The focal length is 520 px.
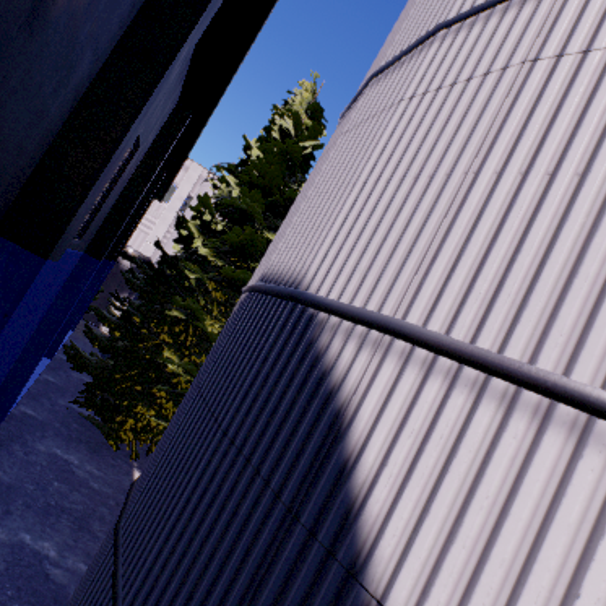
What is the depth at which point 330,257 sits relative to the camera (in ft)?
15.2

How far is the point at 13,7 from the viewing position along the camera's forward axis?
96.9 inches

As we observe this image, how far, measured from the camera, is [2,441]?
13216 mm

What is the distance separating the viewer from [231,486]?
413cm

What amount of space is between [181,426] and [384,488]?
341 cm

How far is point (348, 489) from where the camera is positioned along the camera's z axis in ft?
10.5

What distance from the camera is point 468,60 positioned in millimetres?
4383

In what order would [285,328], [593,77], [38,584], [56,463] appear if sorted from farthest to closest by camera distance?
[56,463] → [38,584] → [285,328] → [593,77]

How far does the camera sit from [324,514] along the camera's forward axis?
128 inches

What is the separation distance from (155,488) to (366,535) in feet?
10.6

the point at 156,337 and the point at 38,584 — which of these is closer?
the point at 38,584

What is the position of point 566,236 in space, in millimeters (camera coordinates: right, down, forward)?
(1465, -383, 2929)

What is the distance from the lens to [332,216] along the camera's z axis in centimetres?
504

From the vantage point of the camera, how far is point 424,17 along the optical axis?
586 cm

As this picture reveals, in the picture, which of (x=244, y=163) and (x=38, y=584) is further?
(x=244, y=163)

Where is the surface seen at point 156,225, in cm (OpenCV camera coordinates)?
(-1167, -630, 4057)

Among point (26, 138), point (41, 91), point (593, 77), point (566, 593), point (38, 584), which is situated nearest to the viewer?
point (566, 593)

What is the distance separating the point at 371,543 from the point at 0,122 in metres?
3.37

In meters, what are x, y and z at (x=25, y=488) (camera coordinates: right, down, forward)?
(-6.18, 4.06, 11.70)

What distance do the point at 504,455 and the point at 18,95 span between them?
354 centimetres

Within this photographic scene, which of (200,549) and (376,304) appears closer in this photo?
(376,304)

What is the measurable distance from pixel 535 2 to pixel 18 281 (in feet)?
16.2

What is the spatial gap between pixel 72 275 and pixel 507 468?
13451 millimetres
